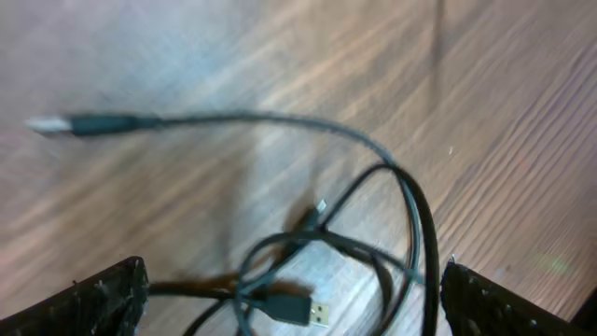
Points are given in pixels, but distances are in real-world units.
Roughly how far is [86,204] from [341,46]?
0.164m

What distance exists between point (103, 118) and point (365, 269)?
0.588 ft

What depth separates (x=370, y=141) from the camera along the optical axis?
19.6 cm

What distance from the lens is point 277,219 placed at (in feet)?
0.599

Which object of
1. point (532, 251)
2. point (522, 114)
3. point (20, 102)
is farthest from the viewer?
point (532, 251)

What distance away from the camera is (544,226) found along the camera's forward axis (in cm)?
25.9

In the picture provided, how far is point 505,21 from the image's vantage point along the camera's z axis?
0.720ft

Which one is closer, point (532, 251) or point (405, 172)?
point (405, 172)

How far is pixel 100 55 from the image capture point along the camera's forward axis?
0.145m

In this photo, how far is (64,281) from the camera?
0.151m

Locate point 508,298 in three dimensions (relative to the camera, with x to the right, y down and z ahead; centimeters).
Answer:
(4.8, 3.0, 7.0)

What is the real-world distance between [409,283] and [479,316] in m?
0.153

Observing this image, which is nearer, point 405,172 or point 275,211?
point 275,211

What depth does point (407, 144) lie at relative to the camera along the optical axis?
0.675ft

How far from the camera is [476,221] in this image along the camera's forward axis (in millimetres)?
233

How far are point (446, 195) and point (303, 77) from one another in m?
0.136

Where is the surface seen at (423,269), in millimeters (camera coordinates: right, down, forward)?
(91, 74, 222)
